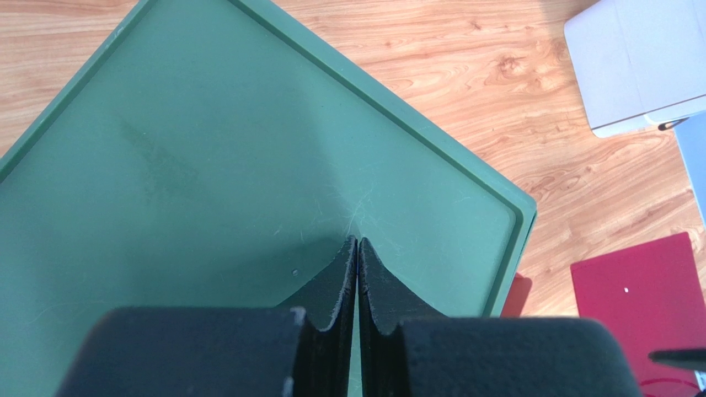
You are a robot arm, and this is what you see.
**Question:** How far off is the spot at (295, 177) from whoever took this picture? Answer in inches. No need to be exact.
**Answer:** It's 6 in away.

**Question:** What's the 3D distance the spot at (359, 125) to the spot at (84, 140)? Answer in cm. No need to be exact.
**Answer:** ~10 cm

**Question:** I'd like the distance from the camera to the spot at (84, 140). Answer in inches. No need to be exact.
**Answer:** The depth is 5 in.

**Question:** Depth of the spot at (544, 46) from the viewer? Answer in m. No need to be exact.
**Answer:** About 0.54 m from the camera.

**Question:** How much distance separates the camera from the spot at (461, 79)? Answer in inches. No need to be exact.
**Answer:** It's 18 in away.

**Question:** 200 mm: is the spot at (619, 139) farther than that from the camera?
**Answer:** yes

